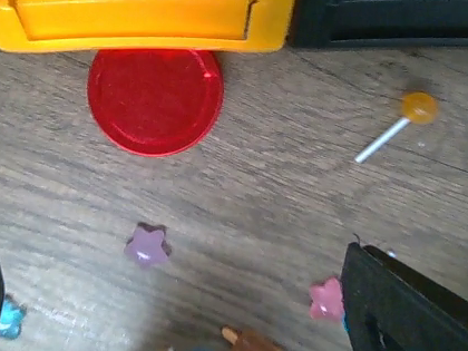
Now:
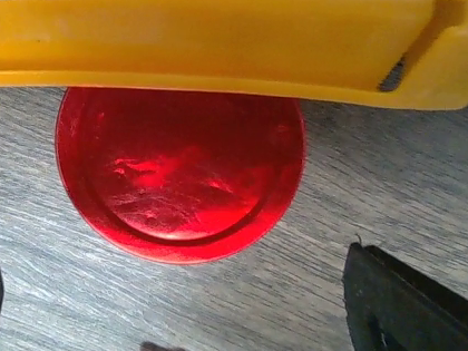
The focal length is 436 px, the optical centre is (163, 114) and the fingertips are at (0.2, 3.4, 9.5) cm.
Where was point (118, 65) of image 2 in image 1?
[119, 34]
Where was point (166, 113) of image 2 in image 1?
[146, 68]
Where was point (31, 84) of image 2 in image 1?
[78, 48]
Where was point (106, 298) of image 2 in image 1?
[114, 193]
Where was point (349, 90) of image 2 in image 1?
[224, 41]
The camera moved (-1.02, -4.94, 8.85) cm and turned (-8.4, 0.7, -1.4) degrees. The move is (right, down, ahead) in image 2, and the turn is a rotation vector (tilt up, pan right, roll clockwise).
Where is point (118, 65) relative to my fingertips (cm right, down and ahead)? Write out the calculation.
Same point in image 1: (119, 34)
Lens distortion: small
Corrected for the turn = (119, 34) rotated by (8.4, -0.7, 1.4) degrees = (115, -36)
Shift in y = -36 - 65 = -101 px
Pixels from centre = -36 - 114 = -150 px
Depth = (focal length * move down - pixels from centre * move ahead) / shift = (436 * (-4.94) - (-150) * 8.85) / (-101) = (-2153.84 - (-1327.5)) / (-101) = -826.34 / (-101) = 8.2 cm
Right of the camera = (x - centre x) * depth / focal length = (118 - 163) * 8.2 / 436 = -0.8 cm
Down from the camera = (y - centre y) * depth / focal length = (65 - 114) * 8.2 / 436 = -0.9 cm
From the fingertips = (right, down, depth) - fingertips = (-0.8, -0.9, 8.2) - (0.2, 3.4, 9.5) = (-1.0, -4.3, -1.3) cm
Between the fingers? no
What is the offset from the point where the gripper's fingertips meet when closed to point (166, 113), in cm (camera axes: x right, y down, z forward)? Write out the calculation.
Same point in image 1: (146, 68)
Lens distortion: small
Corrected for the turn = (146, 68) rotated by (8.4, -0.7, 1.4) degrees = (142, 1)
Shift in y = 1 - 113 = -112 px
Pixels from centre = 1 - 114 = -113 px
Depth = (focal length * move down - pixels from centre * move ahead) / shift = (436 * (-4.94) - (-113) * 8.85) / (-112) = (-2153.84 - (-1000.05)) / (-112) = -1153.79 / (-112) = 10.3 cm
Right of the camera = (x - centre x) * depth / focal length = (166 - 163) * 10.3 / 436 = 0.1 cm
Down from the camera = (y - centre y) * depth / focal length = (113 - 114) * 10.3 / 436 = 0.0 cm
From the fingertips = (right, down, depth) - fingertips = (0.1, 0.0, 10.3) - (0.2, 3.4, 9.5) = (-0.1, -3.4, 0.8) cm
Between the fingers? no
